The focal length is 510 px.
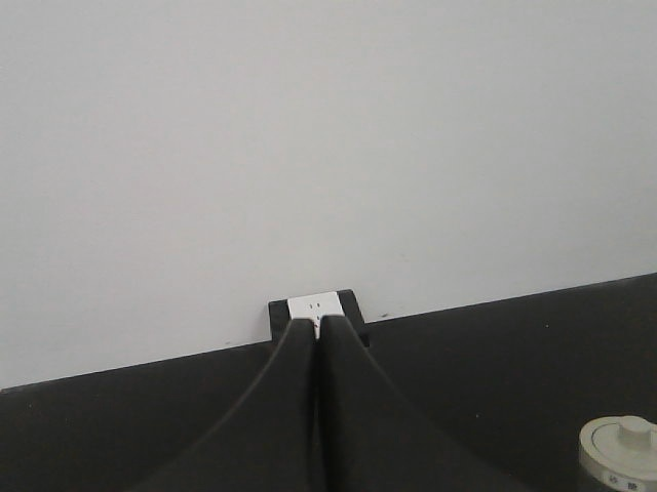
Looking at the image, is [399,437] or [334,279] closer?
[399,437]

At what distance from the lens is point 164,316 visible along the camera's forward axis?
81.9 cm

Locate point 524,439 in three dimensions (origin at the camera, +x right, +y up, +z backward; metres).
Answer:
(0.225, -0.236, -0.555)

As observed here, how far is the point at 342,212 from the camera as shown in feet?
2.77

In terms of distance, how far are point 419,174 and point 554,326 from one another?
32.5cm

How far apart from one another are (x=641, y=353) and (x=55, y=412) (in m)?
0.81

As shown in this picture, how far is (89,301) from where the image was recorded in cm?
78.5

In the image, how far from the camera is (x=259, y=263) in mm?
834

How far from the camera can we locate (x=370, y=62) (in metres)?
0.79

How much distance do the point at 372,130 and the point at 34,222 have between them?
527mm

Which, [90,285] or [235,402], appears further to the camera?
[90,285]

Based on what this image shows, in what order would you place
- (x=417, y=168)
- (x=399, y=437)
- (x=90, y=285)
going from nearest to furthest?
(x=399, y=437) → (x=90, y=285) → (x=417, y=168)

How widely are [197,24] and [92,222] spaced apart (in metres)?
0.33

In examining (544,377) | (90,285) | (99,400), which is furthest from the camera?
(90,285)

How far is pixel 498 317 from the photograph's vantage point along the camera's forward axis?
870 millimetres

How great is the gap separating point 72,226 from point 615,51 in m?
0.93

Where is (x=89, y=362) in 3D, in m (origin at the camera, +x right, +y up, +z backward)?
(-0.358, -0.220, -0.806)

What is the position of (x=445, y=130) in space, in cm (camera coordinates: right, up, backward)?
(21.4, 15.5, -84.7)

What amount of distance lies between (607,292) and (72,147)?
93.0 centimetres

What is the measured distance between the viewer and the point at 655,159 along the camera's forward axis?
96.0 cm

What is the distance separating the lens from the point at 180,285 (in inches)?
31.99

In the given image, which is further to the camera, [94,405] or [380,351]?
[380,351]

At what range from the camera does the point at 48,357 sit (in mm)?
788
